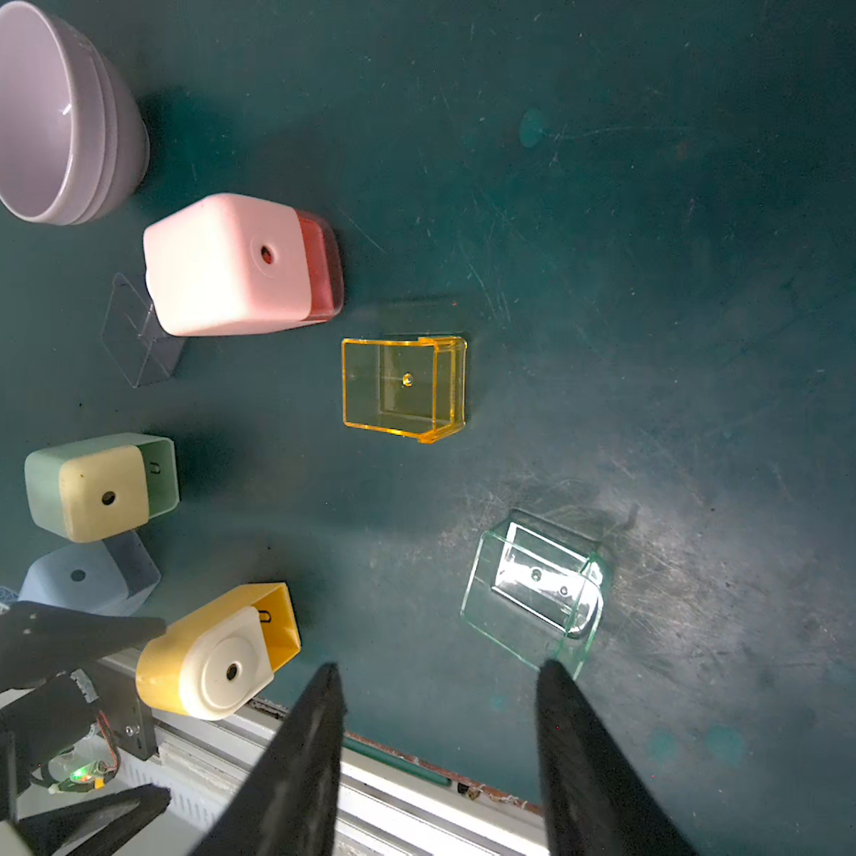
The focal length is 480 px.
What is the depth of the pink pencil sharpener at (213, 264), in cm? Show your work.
True size ≈ 9.6 cm
Opposite edges: (146, 269), (338, 257)
Size in the image = √((338 - 146)² + (269 - 257)²) = 192 px
Distance = focal length · true size / size in the image = 480 · 9.6 / 192 = 24.0 cm
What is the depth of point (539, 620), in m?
0.253
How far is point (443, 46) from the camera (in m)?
0.237
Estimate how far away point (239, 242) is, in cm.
21.9
